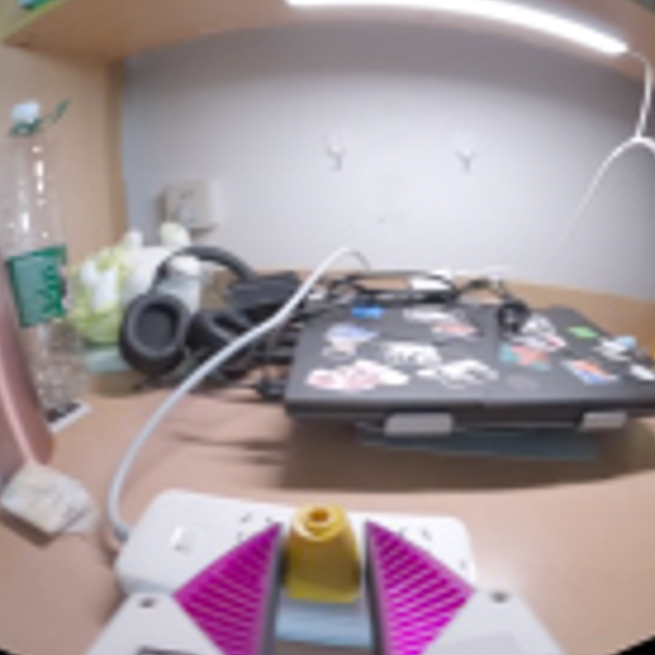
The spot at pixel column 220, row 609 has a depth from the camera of 3.4in.
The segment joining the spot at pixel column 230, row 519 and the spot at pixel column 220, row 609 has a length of 4.8in.
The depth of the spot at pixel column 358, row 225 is 27.6in.
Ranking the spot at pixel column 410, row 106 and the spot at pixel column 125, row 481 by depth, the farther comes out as the spot at pixel column 410, row 106.
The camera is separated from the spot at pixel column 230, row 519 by 7.9in.
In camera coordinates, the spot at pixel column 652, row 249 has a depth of 25.3in.
